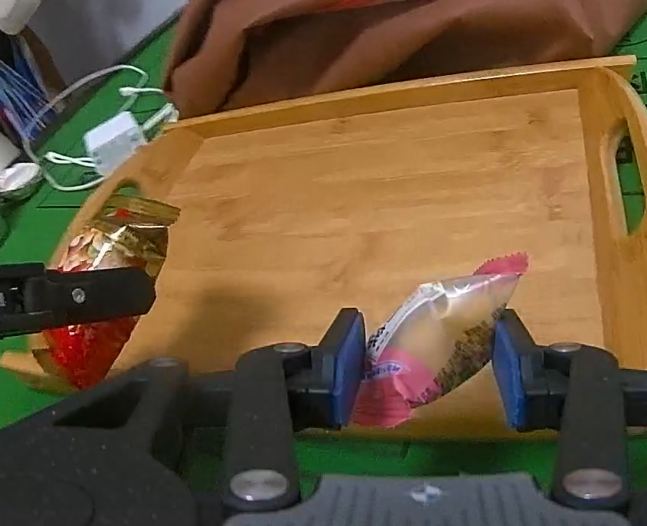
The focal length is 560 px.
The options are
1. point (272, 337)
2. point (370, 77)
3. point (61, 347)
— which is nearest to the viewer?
point (61, 347)

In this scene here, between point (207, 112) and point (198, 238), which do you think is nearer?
point (198, 238)

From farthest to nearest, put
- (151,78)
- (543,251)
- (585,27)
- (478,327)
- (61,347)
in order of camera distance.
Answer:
1. (151,78)
2. (585,27)
3. (543,251)
4. (61,347)
5. (478,327)

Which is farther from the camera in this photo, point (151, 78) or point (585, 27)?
point (151, 78)

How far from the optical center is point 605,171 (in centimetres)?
26.8

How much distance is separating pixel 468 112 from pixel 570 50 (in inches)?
3.23

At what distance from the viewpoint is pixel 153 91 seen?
618mm

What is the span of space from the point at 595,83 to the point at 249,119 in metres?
0.261

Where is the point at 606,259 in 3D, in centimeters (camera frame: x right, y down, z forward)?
(12.6, 0.1, 23.5)

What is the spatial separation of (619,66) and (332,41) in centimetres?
20.5

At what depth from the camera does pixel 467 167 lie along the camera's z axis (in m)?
0.325

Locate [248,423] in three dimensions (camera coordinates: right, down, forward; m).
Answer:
(-0.011, 0.022, 0.077)

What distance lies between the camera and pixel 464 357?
133mm

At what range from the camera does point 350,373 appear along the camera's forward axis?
114 millimetres

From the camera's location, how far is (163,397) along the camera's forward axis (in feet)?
0.275

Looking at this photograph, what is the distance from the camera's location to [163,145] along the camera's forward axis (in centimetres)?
44.7

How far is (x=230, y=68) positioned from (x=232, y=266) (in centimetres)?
16.9

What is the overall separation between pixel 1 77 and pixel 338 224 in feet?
2.558

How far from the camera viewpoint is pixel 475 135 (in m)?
0.343

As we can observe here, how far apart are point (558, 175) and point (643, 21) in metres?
0.234

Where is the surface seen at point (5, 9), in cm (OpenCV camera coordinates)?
(-48.8, -34.3, 68.9)

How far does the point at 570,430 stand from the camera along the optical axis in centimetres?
6.9

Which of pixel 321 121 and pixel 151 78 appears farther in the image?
pixel 151 78
